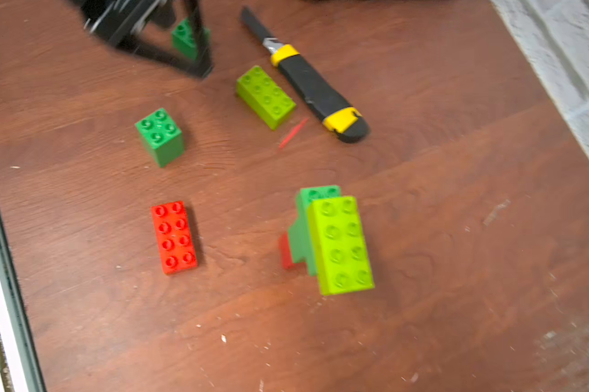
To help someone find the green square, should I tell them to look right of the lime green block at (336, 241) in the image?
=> no
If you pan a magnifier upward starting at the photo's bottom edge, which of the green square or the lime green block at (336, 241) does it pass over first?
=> the lime green block
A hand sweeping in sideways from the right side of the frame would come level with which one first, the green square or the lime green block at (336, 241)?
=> the lime green block
